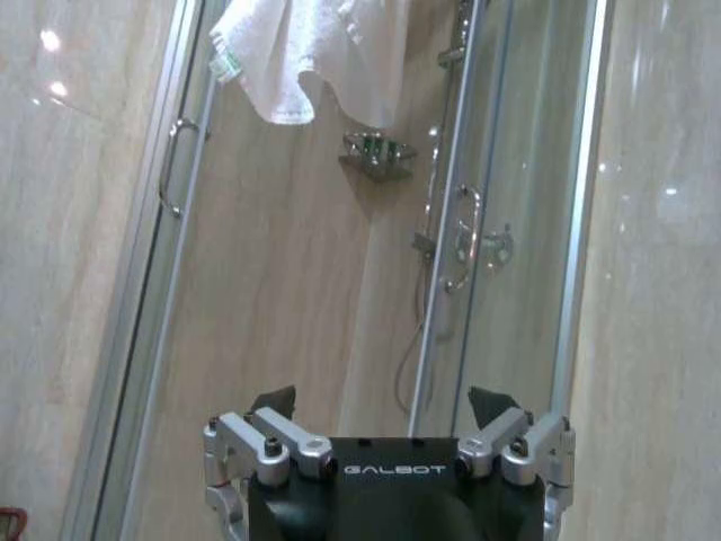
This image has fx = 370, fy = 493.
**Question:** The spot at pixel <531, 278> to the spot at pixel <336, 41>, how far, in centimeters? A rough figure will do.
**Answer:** 71 centimeters

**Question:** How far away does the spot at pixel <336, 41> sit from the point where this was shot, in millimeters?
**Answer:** 527 millimeters

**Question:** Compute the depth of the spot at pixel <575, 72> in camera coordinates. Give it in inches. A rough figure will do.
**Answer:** 39 inches

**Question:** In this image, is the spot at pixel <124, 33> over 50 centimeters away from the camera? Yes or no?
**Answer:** Yes

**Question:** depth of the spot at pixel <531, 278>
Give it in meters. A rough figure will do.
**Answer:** 0.98 meters

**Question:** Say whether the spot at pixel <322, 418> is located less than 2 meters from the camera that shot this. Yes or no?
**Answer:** Yes

